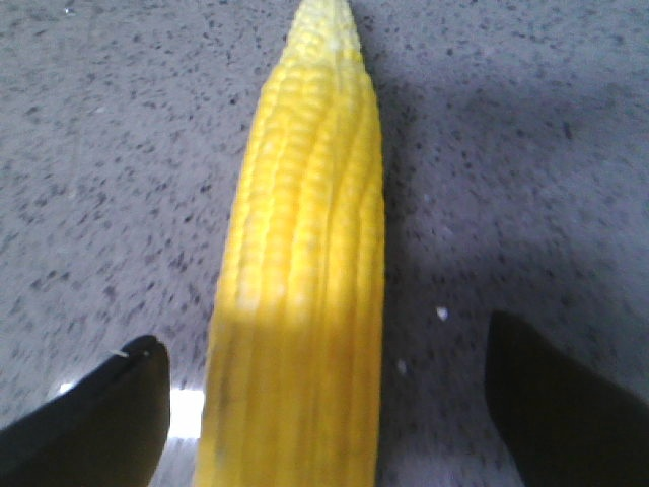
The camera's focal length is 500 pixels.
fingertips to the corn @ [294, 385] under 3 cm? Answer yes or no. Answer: Yes.
